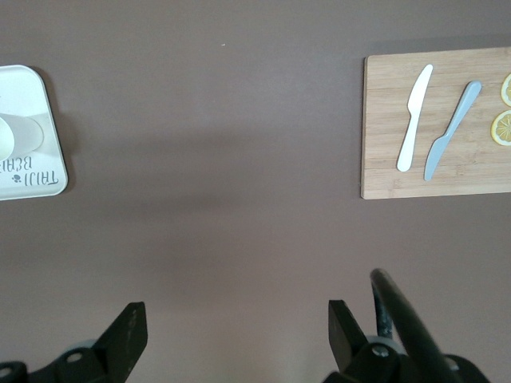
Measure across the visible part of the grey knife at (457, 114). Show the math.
Actual size ≈ 16.9 cm
Edge pixels: (424, 175), (477, 80)
Size in the image = sqrt((477 - 424)^2 + (175 - 80)^2) = 109 px
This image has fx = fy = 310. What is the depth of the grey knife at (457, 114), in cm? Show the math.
Distance from the camera = focal length * actual size / size in the image = 310 * 16.9 / 109 = 48.1 cm
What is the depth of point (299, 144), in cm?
53.4
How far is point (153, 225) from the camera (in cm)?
57.3
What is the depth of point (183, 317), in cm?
62.2
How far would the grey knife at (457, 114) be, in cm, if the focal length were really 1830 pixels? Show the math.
Distance from the camera = focal length * actual size / size in the image = 1830 * 16.9 / 109 = 283.7 cm
